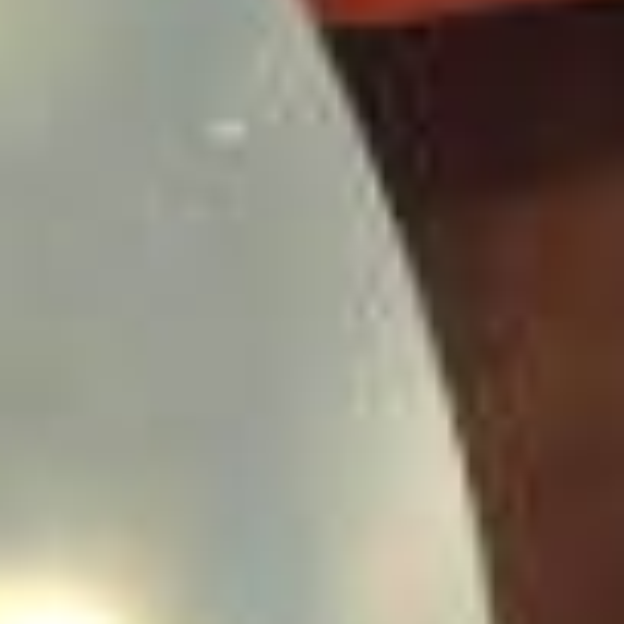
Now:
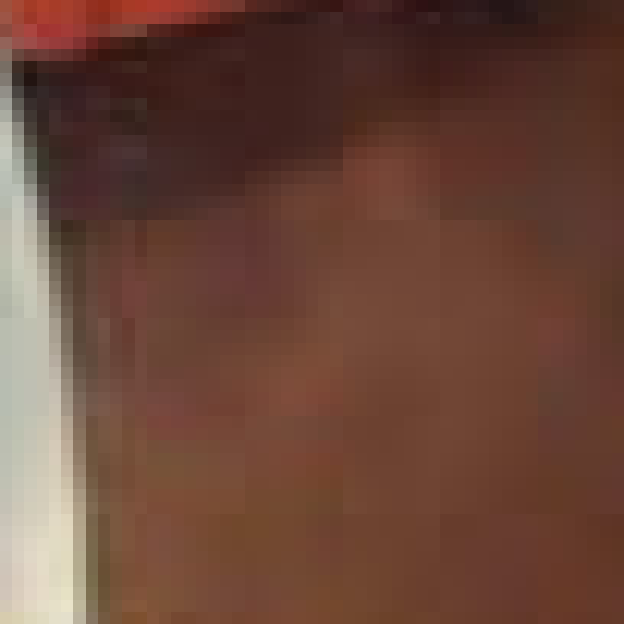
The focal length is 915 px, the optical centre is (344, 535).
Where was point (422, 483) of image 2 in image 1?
[595, 548]
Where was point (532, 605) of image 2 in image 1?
out of view
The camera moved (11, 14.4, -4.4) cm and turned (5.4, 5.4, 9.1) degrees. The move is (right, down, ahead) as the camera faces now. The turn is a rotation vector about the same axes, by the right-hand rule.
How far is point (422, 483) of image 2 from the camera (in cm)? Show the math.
Same point in image 1: (595, 548)
Lens distortion: small
Corrected for the turn = (595, 548) rotated by (-5.4, -5.4, -9.1) degrees = (511, 601)
Disparity in y = 601 − 483 = 118 px
Pixels from centre = 601 − 535 = 66 px
Depth = (focal length × move down − pixels from centre × move ahead) ÷ disparity = (915 × 14.4 − 66 × (-4.4)) ÷ 118 = (13176 − (-290.4)) ÷ 118 = 13466.4 ÷ 118 = 114.1 cm
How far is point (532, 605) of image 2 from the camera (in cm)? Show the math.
Same point in image 1: out of view, so can't triangulate
Estimated depth ≈ 120.7 cm
